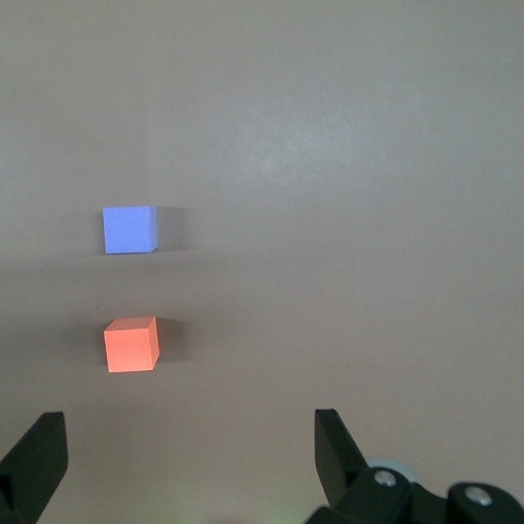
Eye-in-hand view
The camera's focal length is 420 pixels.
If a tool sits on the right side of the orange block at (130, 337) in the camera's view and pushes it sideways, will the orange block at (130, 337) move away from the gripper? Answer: yes
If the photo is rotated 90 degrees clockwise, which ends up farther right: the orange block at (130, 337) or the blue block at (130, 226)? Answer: the blue block
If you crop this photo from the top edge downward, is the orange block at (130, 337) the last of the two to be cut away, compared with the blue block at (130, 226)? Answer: yes
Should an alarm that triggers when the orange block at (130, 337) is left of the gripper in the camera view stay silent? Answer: no
